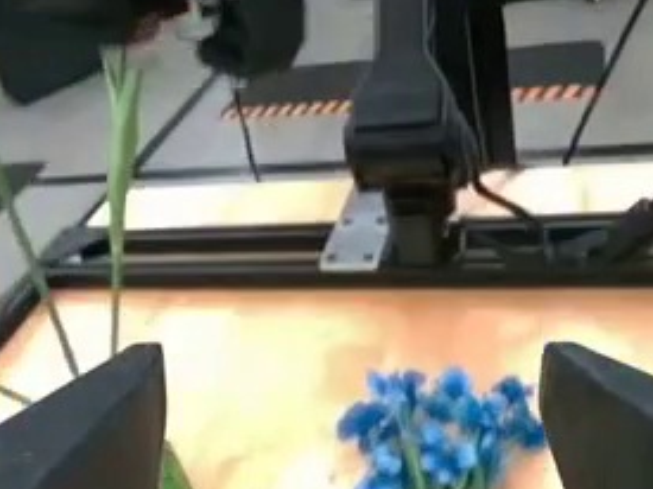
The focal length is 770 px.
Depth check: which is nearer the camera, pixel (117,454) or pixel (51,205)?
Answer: pixel (117,454)
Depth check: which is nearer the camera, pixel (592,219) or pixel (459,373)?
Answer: pixel (459,373)
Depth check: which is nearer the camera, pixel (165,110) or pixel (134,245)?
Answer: pixel (134,245)
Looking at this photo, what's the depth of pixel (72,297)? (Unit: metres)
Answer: 0.723 m
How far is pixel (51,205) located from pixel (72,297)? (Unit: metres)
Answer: 2.300 m
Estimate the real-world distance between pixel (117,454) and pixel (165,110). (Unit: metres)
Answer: 3.386 m
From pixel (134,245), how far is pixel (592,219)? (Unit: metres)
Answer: 0.422 m
